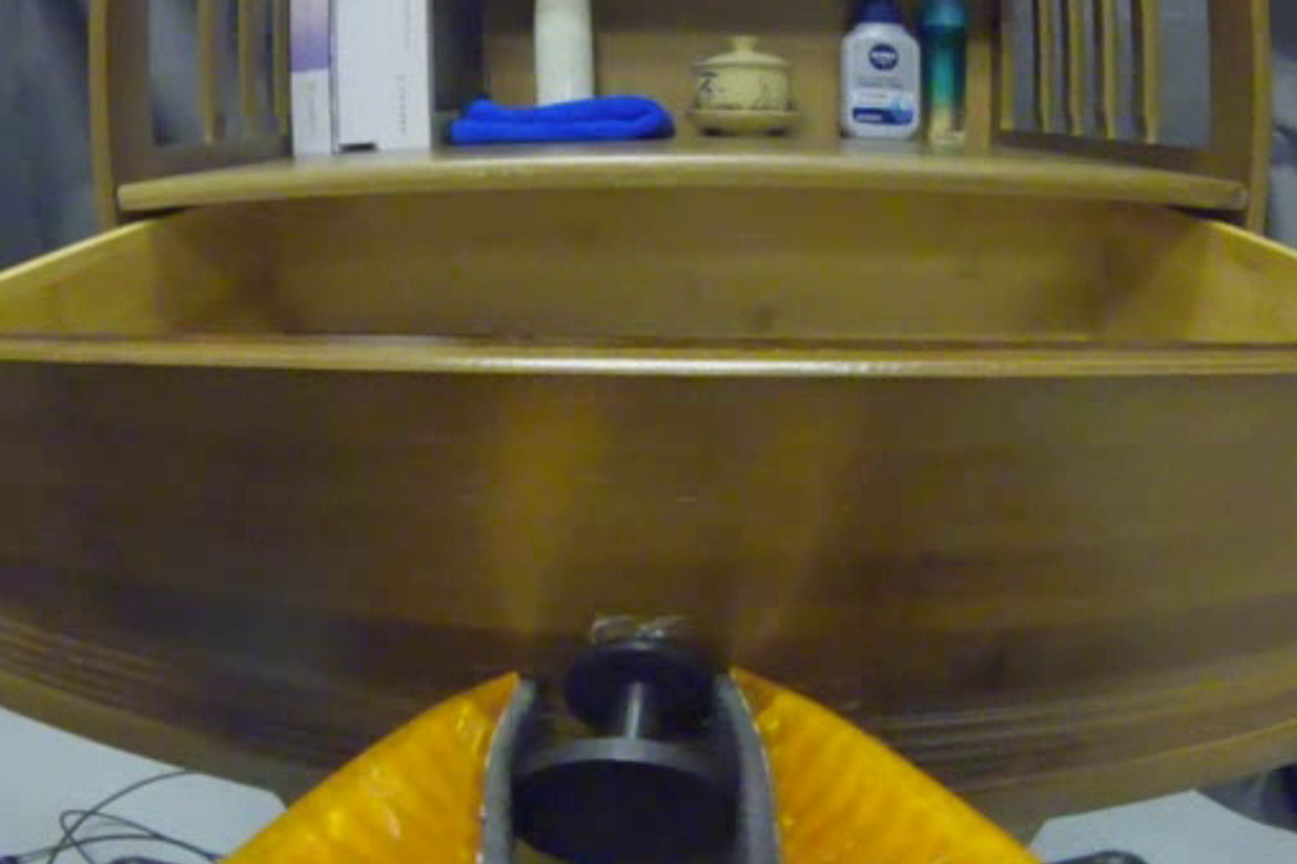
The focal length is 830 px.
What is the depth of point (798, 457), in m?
0.128
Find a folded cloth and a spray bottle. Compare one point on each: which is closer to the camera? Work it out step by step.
Folded cloth: at (560, 119), depth ≈ 51.9 cm
Spray bottle: at (565, 14), depth ≈ 58.5 cm
Comparison: 51.9 < 58.5
Answer: folded cloth
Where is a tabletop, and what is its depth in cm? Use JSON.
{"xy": [680, 178], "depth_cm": 32.6}
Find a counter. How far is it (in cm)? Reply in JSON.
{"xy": [1026, 180], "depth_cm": 31.5}
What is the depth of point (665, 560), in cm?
13.4
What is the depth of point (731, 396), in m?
0.126
